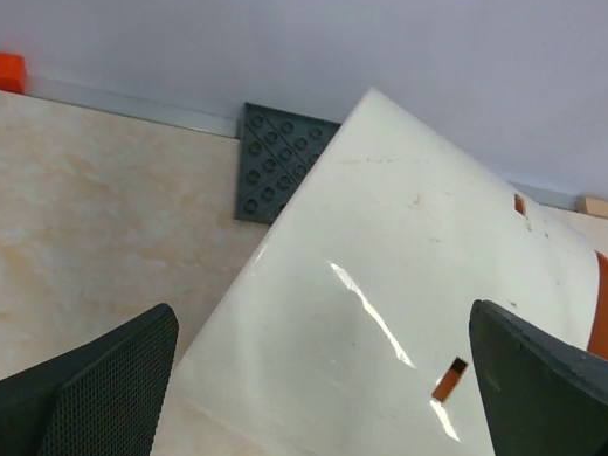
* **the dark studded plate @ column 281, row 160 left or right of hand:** Left
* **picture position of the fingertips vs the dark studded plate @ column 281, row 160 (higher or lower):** Lower
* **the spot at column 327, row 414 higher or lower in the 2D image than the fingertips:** Lower
